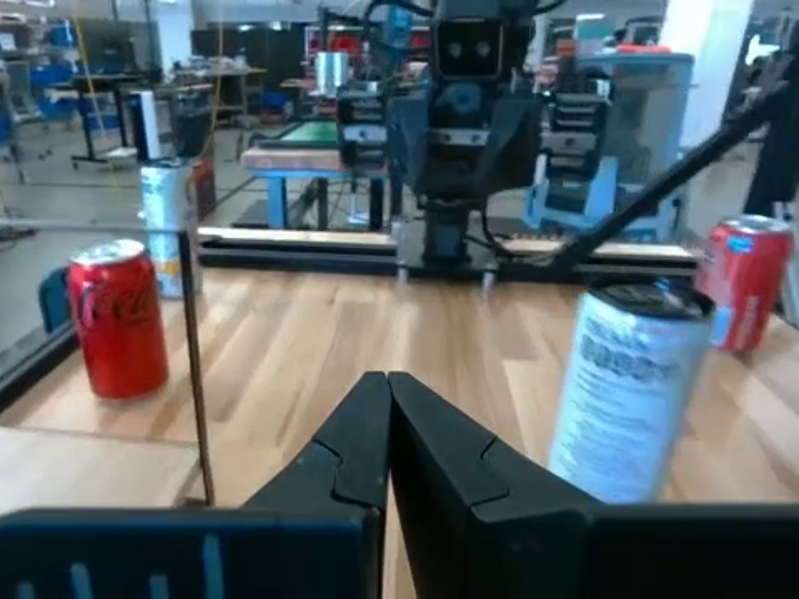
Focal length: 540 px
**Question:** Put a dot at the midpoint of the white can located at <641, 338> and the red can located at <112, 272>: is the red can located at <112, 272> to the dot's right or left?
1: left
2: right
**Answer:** 1

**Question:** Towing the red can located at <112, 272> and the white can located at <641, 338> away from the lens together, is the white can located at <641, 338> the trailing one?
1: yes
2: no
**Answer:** 1

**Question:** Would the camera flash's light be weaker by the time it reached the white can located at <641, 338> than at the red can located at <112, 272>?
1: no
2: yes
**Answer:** 1

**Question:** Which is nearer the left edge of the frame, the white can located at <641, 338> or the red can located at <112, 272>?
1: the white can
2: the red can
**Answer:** 2

